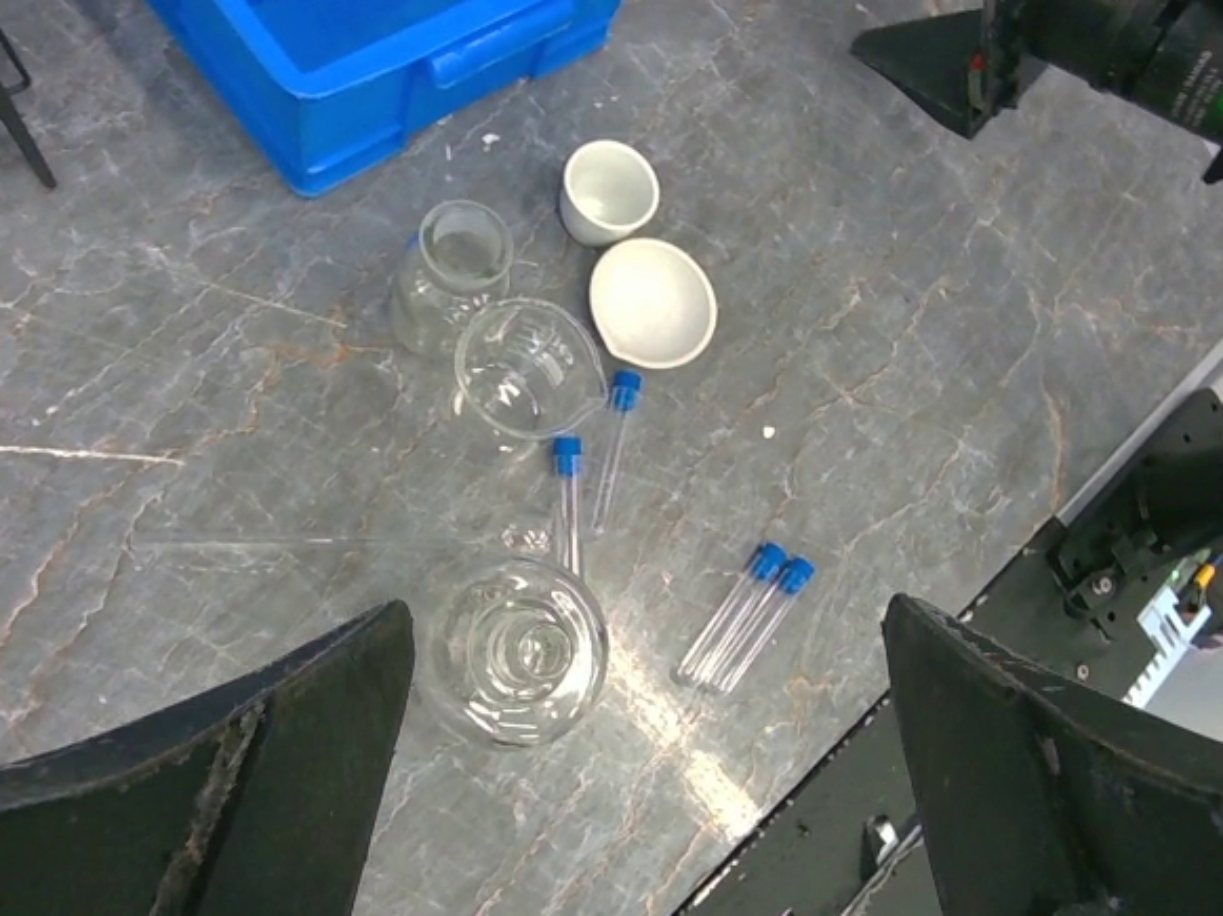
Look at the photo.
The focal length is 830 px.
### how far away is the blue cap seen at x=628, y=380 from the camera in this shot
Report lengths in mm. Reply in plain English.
The depth is 406 mm.

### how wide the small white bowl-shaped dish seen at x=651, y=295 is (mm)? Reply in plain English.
About 63 mm.

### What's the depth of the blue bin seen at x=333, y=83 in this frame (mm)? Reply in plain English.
Estimated at 294 mm.

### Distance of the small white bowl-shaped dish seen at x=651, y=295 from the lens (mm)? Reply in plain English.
Depth: 408 mm.

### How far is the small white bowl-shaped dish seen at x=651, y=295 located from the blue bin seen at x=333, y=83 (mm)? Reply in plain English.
I get 168 mm.

